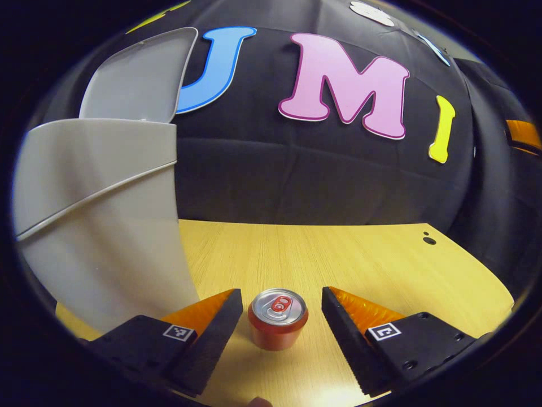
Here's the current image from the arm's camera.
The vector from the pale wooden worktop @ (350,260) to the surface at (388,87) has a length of 21 inches.
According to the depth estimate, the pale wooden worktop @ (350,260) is 16 inches from the camera.
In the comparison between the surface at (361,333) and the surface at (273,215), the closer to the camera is the surface at (361,333).
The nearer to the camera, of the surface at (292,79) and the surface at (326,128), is the surface at (292,79).
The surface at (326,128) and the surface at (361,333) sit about 17 inches from each other.
